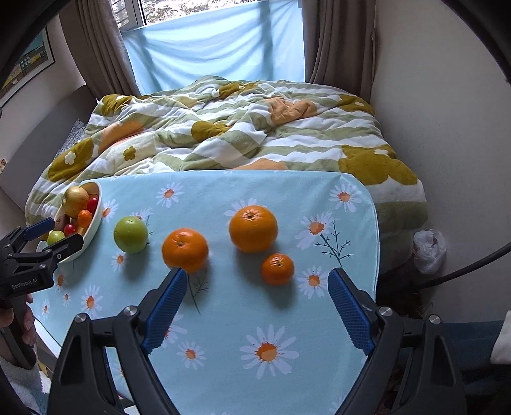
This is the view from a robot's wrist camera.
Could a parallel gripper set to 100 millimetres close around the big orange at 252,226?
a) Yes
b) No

a)

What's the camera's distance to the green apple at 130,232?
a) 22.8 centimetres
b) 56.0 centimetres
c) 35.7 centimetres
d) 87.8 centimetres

a)

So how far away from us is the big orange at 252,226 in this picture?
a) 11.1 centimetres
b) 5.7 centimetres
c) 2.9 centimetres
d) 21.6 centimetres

d)

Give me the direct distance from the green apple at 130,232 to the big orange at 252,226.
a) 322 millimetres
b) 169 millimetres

b)

